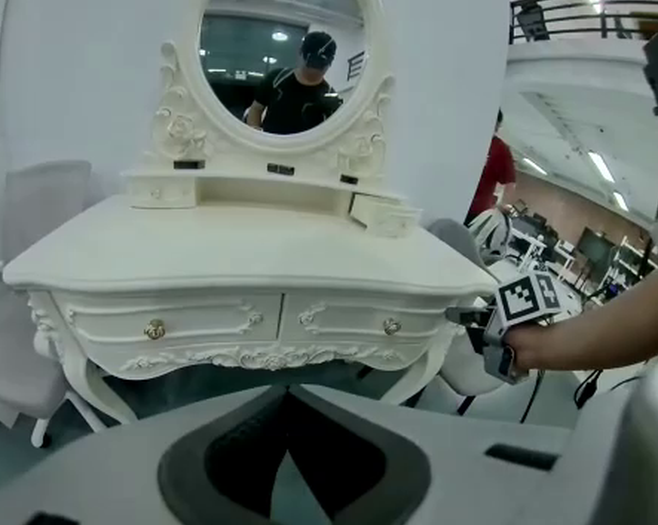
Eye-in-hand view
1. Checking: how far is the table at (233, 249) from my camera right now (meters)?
Roughly 0.339 m
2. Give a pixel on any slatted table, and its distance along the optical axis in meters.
Slatted table not visible
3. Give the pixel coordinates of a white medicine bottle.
No white medicine bottle visible
